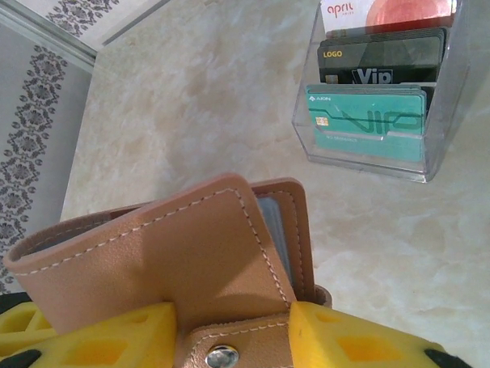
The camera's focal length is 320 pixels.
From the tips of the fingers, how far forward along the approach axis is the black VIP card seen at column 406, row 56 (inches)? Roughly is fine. 6 inches
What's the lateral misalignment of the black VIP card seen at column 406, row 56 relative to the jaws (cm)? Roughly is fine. Right: 12 centimetres
